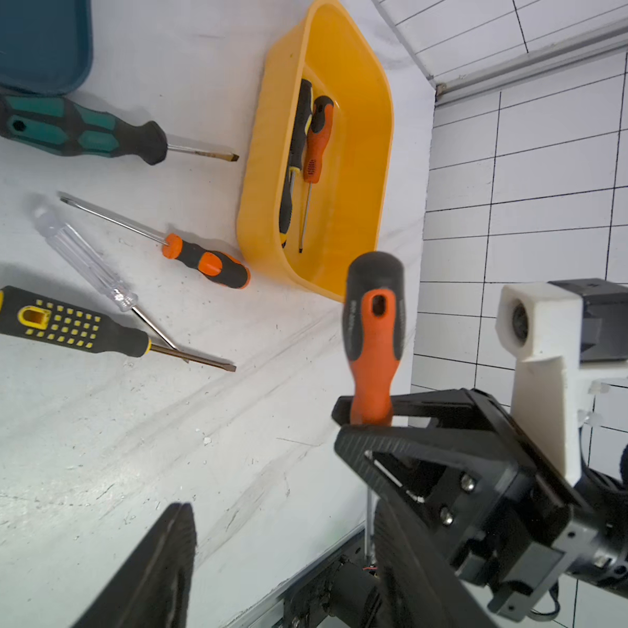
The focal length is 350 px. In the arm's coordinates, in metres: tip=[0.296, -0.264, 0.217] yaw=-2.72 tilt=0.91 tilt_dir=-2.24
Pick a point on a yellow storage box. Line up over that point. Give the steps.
Yellow storage box: at (262, 137)
Where the gripper would land: (41, 379)
Error right in the image ≈ 0.164 m
Error up in the image ≈ 0.172 m
Image right, in the arm's axes = (cos(yaw), sin(yaw)) = (cos(-2.72), sin(-2.72)) = (-0.912, -0.409)
Image up, in the arm's axes = (-sin(yaw), cos(yaw)) = (0.409, -0.912)
Move = error right * image right + error up * image up = 0.164 * (-0.912, -0.409) + 0.172 * (0.409, -0.912) = (-0.079, -0.224) m
Goal = tip + move = (0.296, -0.264) + (-0.079, -0.224) = (0.217, -0.488) m
Distance to move = sqrt((-0.079)^2 + (-0.224)^2) = 0.238 m
Already lined up (within 0.02 m)? 0.238 >= 0.02, so no
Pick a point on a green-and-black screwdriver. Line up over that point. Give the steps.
Green-and-black screwdriver: at (75, 131)
Where the gripper would land: (41, 379)
Error right in the image ≈ 0.017 m
Error up in the image ≈ 0.139 m
Image right, in the arm's axes = (cos(yaw), sin(yaw)) = (cos(-2.72), sin(-2.72)) = (-0.912, -0.409)
Image up, in the arm's axes = (-sin(yaw), cos(yaw)) = (0.409, -0.912)
Move = error right * image right + error up * image up = 0.017 * (-0.912, -0.409) + 0.139 * (0.409, -0.912) = (0.041, -0.134) m
Goal = tip + move = (0.296, -0.264) + (0.041, -0.134) = (0.337, -0.398) m
Distance to move = sqrt(0.041^2 + (-0.134)^2) = 0.140 m
Already lined up (within 0.02 m)? 0.140 >= 0.02, so no
